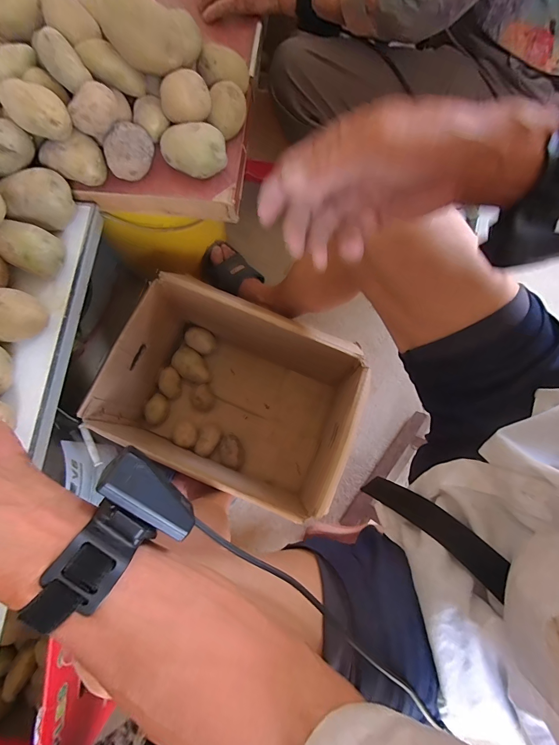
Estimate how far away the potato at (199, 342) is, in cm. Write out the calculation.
Opposite edges: (185, 331), (214, 349)
Physical span ≈ 7.7 cm
Apparent span = √((214 - 185)² + (349 - 331)²) = 34 px
Focal length ≈ 350 px
Depth = focal length · physical span / apparent span = 350 · 7.7 / 34 = 79.3 cm
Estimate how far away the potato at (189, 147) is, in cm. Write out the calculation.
Opposite edges: (160, 151), (226, 151)
Physical span ≈ 8.2 cm
Apparent span = 226 - 160 = 66 px
Depth = focal length · physical span / apparent span = 350 · 8.2 / 66 = 43.5 cm
